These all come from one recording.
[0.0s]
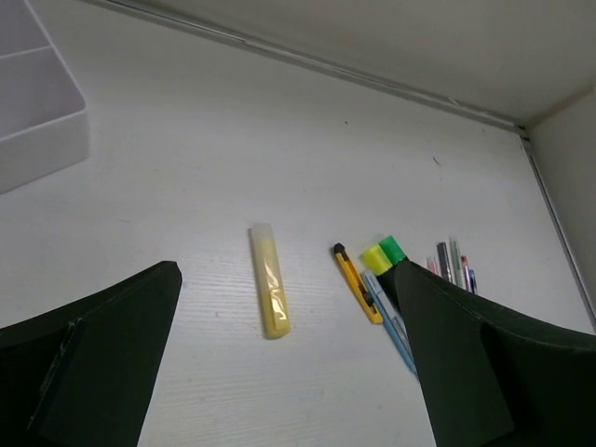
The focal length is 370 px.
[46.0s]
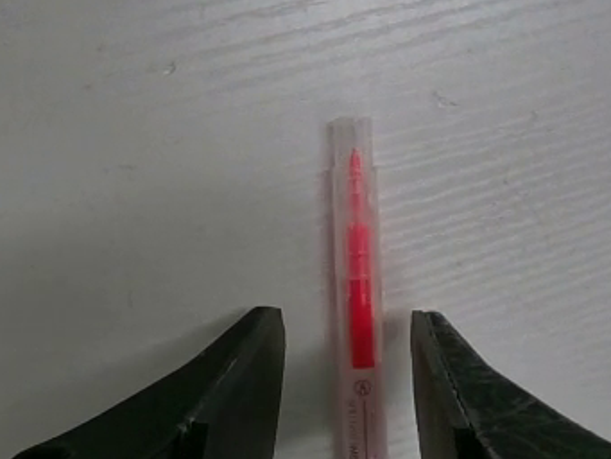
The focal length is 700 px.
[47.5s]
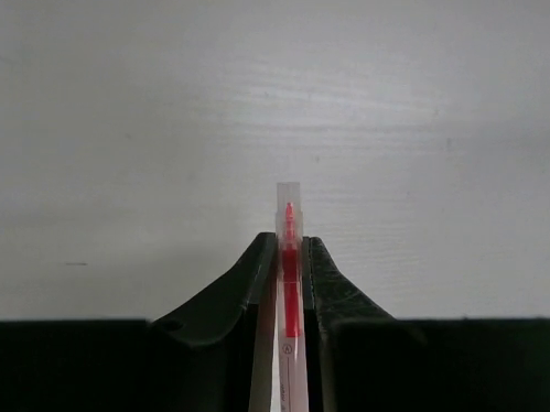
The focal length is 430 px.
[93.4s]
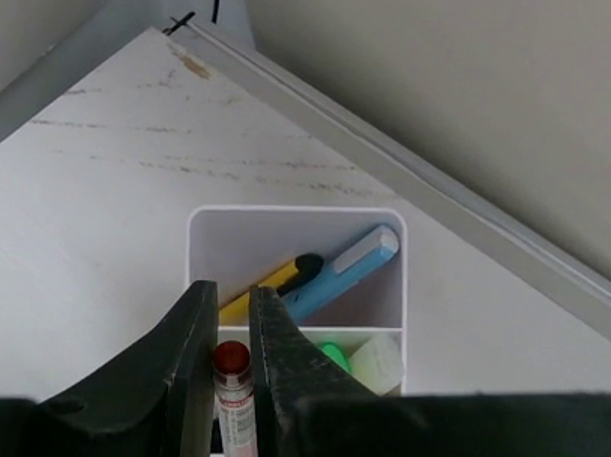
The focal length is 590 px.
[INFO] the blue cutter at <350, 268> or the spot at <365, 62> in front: blue cutter at <350, 268>
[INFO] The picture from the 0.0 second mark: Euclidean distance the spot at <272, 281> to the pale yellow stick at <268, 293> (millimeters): 13
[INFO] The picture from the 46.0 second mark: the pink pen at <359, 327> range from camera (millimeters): 156
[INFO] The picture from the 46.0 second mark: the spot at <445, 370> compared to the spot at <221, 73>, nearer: spot at <445, 370>
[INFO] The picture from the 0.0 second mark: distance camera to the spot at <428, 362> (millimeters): 114
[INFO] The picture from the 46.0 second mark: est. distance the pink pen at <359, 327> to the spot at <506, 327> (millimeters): 35
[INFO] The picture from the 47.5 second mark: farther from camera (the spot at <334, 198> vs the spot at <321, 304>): spot at <334, 198>
